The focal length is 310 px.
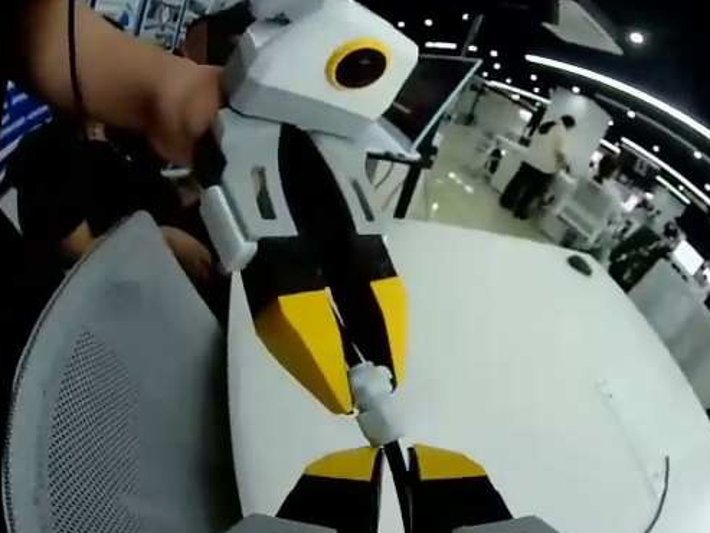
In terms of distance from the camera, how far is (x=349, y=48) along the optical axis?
0.327 ft

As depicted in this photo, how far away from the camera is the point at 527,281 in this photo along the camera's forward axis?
2.018 feet

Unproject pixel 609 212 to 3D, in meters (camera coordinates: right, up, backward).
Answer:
(2.304, 0.579, -2.046)

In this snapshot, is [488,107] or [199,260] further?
[488,107]

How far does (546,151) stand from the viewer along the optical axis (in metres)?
2.823

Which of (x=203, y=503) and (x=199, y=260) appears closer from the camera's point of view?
(x=203, y=503)

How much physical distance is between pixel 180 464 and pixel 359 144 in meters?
0.281

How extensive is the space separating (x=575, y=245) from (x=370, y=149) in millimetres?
2978

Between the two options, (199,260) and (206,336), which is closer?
(206,336)

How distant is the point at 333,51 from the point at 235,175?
0.202ft

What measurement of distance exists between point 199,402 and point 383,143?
22.35 inches

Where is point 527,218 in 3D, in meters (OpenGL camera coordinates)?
(2.145, 0.658, -3.363)

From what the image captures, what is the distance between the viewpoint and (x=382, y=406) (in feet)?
0.340

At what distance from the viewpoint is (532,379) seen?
1.246 ft

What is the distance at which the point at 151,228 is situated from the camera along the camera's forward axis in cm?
25.3

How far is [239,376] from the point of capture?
294 millimetres

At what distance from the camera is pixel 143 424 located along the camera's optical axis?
0.572 feet
